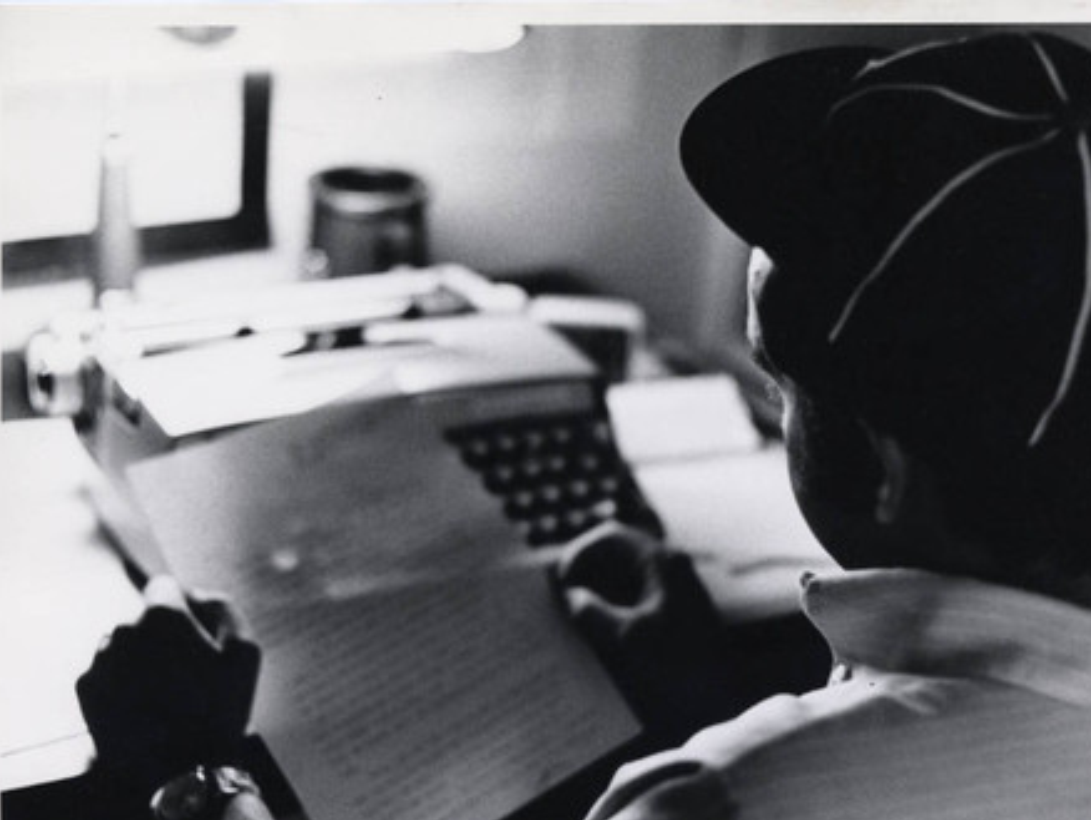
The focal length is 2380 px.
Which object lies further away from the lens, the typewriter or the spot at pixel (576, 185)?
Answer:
the spot at pixel (576, 185)
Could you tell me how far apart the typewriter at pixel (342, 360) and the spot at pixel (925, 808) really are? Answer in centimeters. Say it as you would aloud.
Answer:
fifty-eight centimetres
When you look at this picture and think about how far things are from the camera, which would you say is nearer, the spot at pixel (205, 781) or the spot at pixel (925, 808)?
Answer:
the spot at pixel (925, 808)
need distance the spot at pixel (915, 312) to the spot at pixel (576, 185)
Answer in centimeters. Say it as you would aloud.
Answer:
seventy centimetres
